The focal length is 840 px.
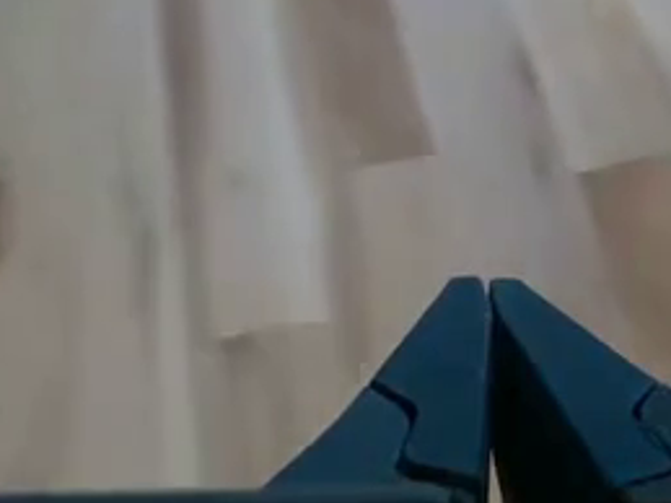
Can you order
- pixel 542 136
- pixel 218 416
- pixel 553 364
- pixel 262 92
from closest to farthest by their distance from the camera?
pixel 553 364 → pixel 218 416 → pixel 542 136 → pixel 262 92

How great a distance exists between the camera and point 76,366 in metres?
0.263

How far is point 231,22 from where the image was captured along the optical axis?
31.7 centimetres

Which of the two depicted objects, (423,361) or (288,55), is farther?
(288,55)

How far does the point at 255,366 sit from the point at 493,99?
12.1 cm

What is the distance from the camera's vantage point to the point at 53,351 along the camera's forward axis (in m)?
0.266

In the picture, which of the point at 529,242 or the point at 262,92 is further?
the point at 262,92

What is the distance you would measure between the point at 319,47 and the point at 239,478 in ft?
0.501

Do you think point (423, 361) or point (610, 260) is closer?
point (423, 361)

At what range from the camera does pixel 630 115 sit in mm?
280

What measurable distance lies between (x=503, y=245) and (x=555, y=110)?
0.183 ft

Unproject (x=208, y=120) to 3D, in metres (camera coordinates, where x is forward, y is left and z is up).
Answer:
(0.298, 0.044, 0.046)

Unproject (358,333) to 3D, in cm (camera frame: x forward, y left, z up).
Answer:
(25.7, -0.8, -2.4)

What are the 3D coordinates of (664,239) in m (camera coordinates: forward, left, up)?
(0.258, -0.104, 0.004)

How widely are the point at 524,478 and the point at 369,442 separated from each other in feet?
0.087

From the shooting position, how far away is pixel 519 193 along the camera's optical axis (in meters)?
0.271

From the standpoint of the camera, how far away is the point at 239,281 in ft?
0.884

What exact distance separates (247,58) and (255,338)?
10.8 centimetres

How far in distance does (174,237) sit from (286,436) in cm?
7.6

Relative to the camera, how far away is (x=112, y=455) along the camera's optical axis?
25.0cm

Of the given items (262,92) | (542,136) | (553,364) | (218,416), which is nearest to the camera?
(553,364)

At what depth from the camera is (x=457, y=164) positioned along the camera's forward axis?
279 mm

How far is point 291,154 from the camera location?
288mm
